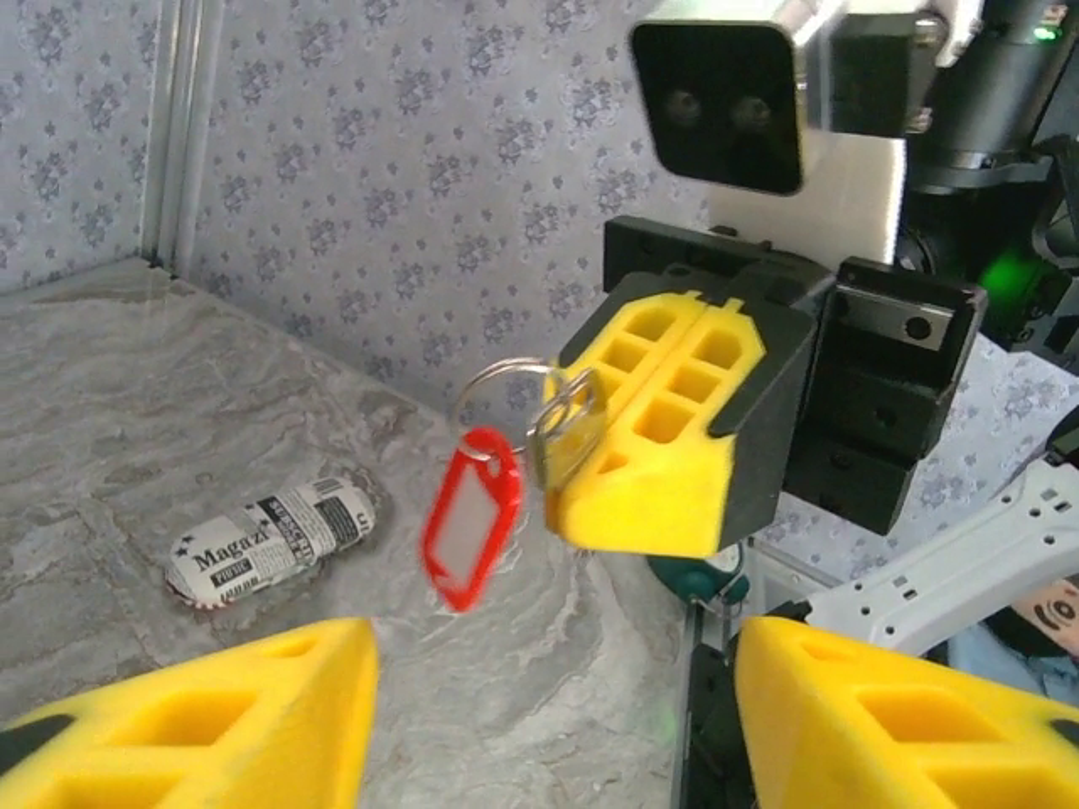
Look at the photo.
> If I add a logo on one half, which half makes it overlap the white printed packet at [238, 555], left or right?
left
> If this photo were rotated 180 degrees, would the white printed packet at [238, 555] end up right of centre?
yes
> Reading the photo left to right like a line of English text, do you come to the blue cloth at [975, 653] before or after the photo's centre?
after
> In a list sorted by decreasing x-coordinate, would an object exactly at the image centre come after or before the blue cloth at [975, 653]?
after
